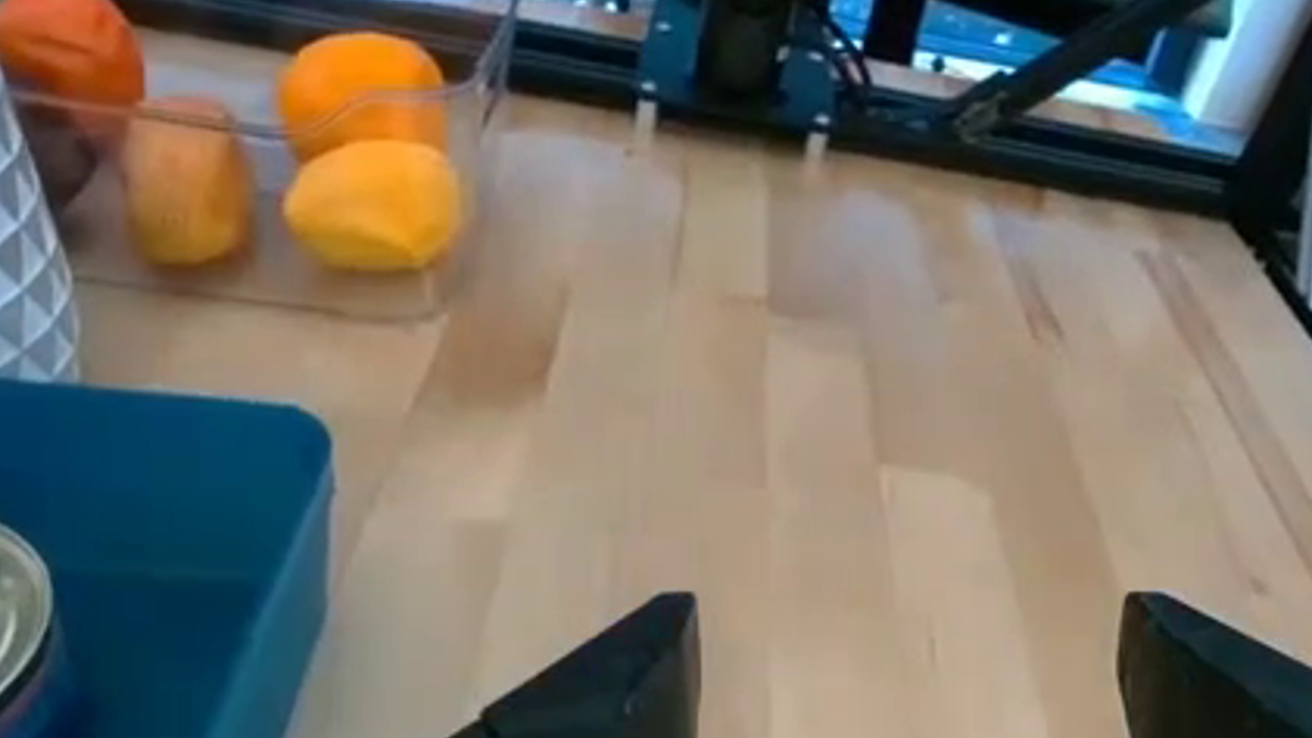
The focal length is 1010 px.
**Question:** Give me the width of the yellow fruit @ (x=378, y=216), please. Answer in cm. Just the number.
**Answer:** 7.4

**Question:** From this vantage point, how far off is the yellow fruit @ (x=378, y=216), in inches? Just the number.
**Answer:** 16.8

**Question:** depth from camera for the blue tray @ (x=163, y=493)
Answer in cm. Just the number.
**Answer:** 29.8

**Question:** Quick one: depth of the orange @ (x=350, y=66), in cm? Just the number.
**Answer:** 45.6

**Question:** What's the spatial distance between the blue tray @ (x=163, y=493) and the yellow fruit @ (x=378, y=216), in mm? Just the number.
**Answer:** 173

